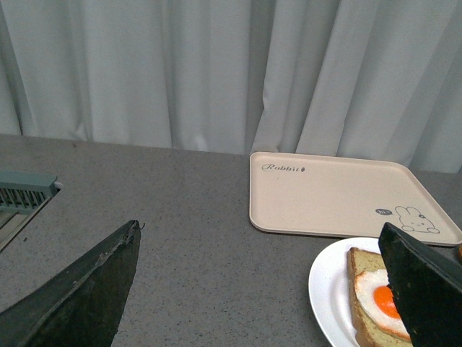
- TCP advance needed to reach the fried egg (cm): 15.8
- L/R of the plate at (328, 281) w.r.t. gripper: right
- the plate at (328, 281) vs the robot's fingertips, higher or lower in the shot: lower
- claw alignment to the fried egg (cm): right by 17.1, down by 23.7
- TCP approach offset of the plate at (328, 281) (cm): 18.8
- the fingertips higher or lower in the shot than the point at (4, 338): higher
